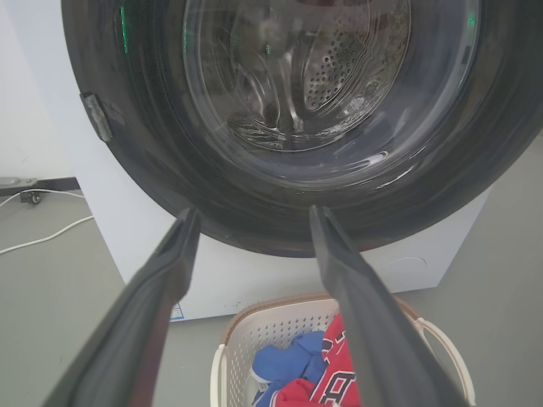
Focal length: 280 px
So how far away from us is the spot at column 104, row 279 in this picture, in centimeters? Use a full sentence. Looking through the camera, the spot at column 104, row 279 is about 66.3 cm away.
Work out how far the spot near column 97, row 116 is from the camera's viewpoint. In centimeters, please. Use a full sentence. The range from the camera to the spot near column 97, row 116 is 25.7 cm.
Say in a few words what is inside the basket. Red and blue clothes
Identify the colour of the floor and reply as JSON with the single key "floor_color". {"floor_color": "grey"}
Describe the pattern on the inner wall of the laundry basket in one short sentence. The inner wall is covered in rows of small holes.
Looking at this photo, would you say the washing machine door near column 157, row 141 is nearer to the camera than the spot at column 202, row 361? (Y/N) Y
